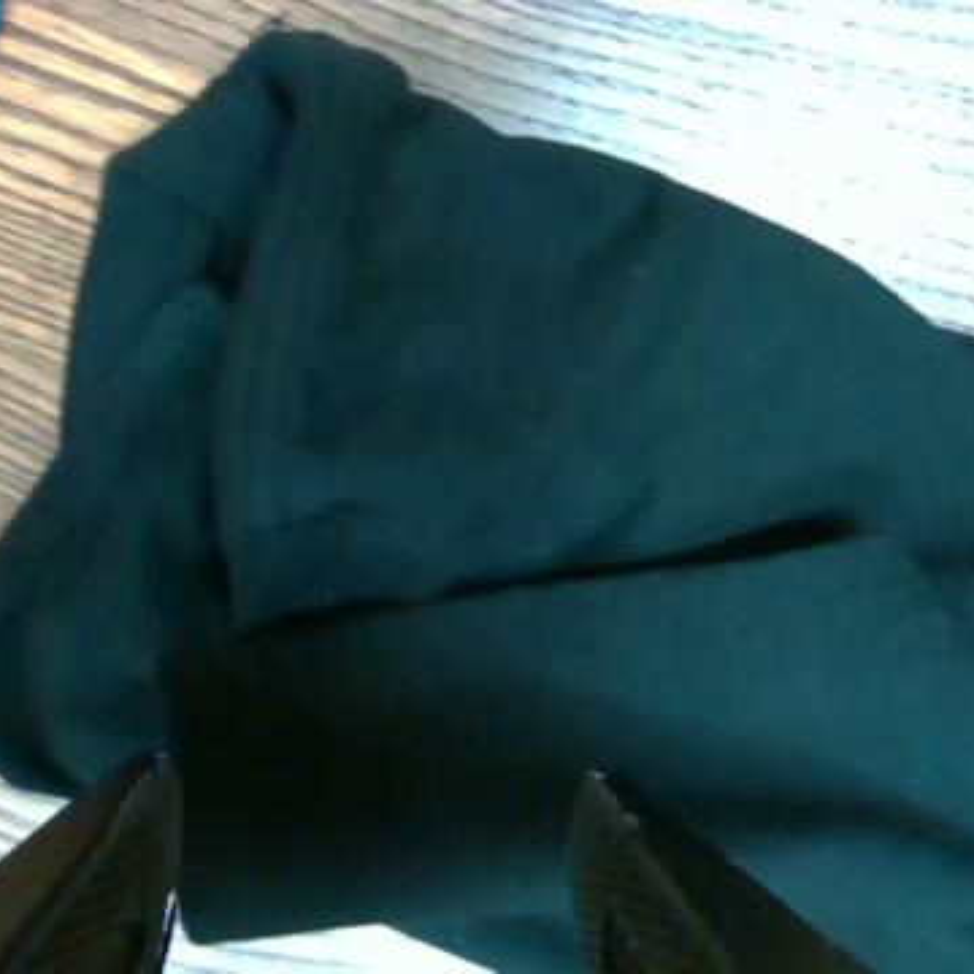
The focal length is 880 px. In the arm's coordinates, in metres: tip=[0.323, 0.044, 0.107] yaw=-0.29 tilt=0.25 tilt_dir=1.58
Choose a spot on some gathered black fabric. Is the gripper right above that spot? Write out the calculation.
Gathered black fabric: at (537, 496)
Where the gripper would land: (412, 545)
Offset right in the picture: about 0.027 m
Offset up in the picture: about 0.011 m
Picture right, in the arm's axes = (cos(yaw), sin(yaw)) = (cos(-0.29), sin(-0.29)) = (0.958, -0.286)
Picture up, in the arm's axes = (-sin(yaw), cos(yaw)) = (0.286, 0.958)
Move = offset right * picture right + offset up * picture up = 0.027 * (0.958, -0.286) + 0.011 * (0.286, 0.958) = (0.029, 0.003) m
Goal = tip + move = (0.323, 0.044) + (0.029, 0.003) = (0.352, 0.047) m
Distance to move = sqrt(0.029^2 + 0.003^2) = 0.029 m
Lined up (within 0.02 m)? 0.029 >= 0.02, so no
